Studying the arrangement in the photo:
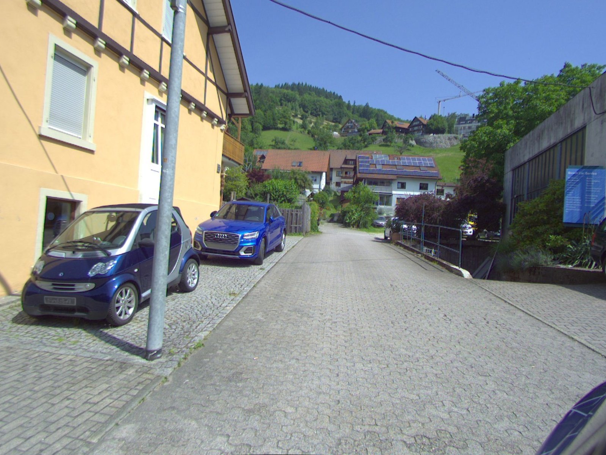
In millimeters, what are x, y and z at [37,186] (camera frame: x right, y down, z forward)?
(-4758, -707, 6447)

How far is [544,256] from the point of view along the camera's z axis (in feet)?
34.2

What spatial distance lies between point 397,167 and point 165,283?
2747 inches

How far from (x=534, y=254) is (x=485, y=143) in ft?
121

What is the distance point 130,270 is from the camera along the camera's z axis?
4.90 meters

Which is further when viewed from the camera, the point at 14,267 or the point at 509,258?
the point at 509,258

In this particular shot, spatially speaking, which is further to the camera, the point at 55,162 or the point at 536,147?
the point at 536,147

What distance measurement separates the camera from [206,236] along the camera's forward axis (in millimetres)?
9017

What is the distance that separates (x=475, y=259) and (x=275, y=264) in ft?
46.7

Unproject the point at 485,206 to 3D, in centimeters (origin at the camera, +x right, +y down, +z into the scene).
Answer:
(867, -96, 1851)

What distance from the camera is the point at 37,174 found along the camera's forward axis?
6432 millimetres

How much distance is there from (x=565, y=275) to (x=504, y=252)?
2.44 metres

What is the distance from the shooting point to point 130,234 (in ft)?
16.7

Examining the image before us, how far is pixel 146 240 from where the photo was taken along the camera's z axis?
20.4 ft

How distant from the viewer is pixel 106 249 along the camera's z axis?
16.1 feet

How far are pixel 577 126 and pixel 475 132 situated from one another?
1529 inches

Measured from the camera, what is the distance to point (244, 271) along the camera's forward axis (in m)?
8.48

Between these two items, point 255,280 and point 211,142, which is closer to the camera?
point 255,280

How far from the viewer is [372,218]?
4196cm

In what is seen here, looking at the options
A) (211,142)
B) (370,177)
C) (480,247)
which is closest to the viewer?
(211,142)

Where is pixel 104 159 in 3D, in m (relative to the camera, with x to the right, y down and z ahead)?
(-4.39, -1.43, 8.02)

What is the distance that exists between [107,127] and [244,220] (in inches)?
150

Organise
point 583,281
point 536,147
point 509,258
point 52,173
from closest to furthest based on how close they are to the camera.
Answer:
point 52,173, point 583,281, point 509,258, point 536,147
